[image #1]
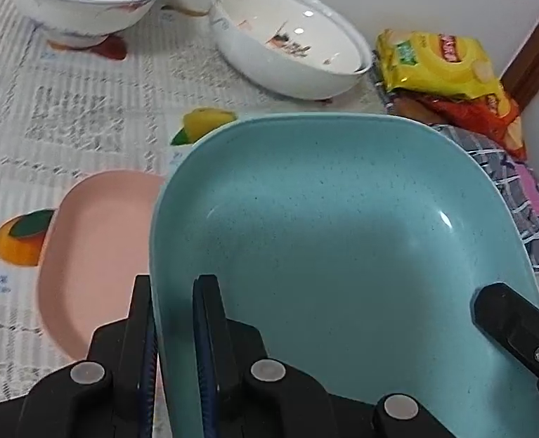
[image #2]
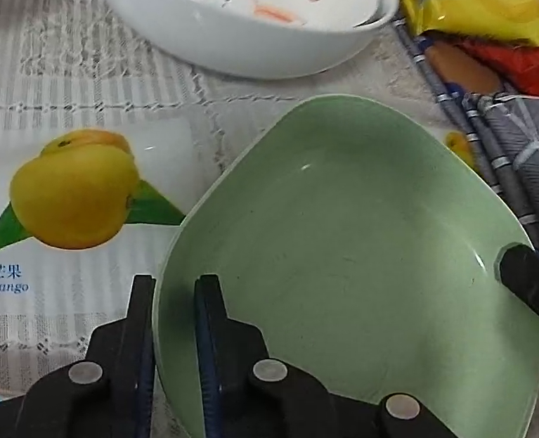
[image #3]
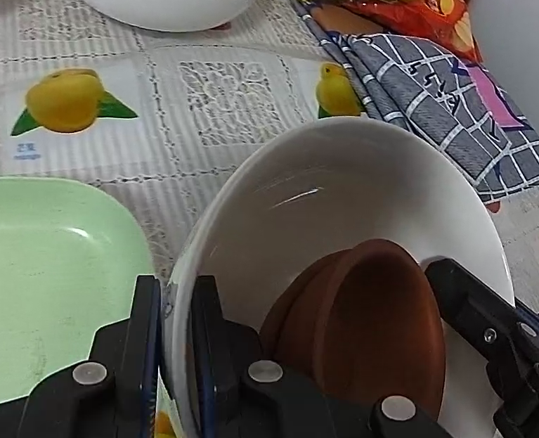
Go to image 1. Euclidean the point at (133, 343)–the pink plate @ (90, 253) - 193 mm
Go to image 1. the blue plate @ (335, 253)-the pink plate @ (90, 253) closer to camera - the blue plate
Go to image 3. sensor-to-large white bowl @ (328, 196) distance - 144 mm
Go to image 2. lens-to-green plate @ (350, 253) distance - 167 mm
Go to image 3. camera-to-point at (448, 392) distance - 143 mm
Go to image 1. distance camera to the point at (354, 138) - 168 mm
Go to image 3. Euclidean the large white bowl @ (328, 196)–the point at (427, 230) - 42 mm
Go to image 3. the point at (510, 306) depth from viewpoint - 127 mm
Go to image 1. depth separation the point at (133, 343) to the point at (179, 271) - 42 mm
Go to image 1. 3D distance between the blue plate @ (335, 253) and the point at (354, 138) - 45 mm
